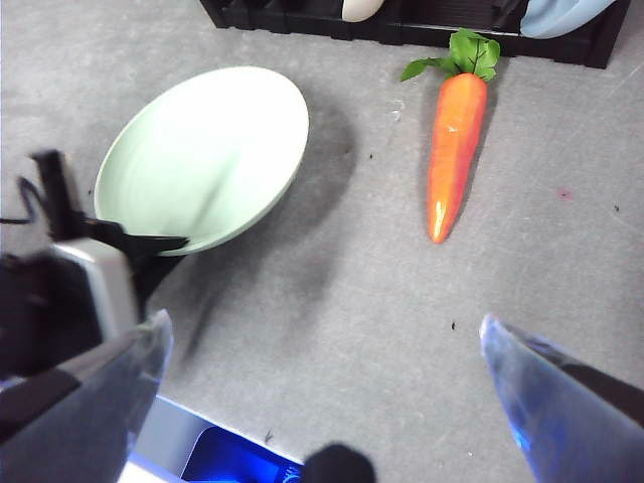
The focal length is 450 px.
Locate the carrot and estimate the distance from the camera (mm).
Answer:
(453, 151), 352 mm

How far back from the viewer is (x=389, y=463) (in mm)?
316

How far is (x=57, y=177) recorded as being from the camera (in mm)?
260

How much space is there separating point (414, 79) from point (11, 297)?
0.355m

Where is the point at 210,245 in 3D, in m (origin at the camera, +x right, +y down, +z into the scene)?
(-0.085, 0.004, 0.322)

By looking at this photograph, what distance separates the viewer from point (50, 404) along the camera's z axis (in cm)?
8.2

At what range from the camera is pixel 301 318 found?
369 mm

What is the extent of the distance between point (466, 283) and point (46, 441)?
1.004ft

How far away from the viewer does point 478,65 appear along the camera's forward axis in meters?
0.380

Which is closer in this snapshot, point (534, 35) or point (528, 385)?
point (528, 385)

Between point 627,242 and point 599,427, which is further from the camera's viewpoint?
point 627,242

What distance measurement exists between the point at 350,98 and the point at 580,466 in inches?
15.26

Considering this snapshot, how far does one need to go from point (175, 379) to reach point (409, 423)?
19.3cm

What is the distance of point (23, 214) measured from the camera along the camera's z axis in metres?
0.491

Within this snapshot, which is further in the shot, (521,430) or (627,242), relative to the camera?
(627,242)

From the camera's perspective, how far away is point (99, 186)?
37.4 centimetres

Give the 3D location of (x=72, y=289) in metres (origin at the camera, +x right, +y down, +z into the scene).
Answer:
(-0.142, 0.027, 0.252)

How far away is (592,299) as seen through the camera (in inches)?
12.53
